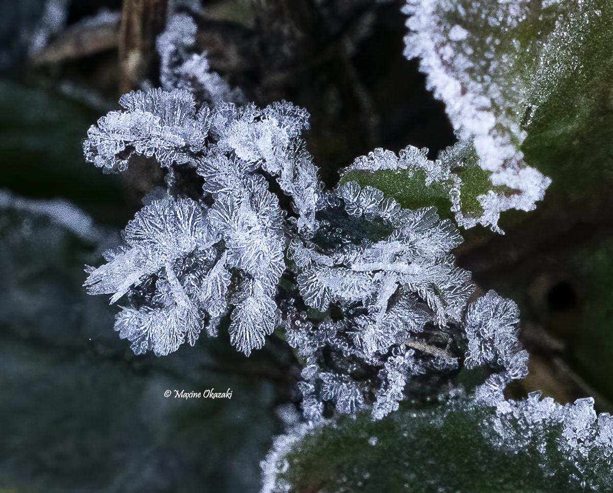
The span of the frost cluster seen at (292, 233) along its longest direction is 2.8 cm.
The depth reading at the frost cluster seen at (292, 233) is 4.7 cm.
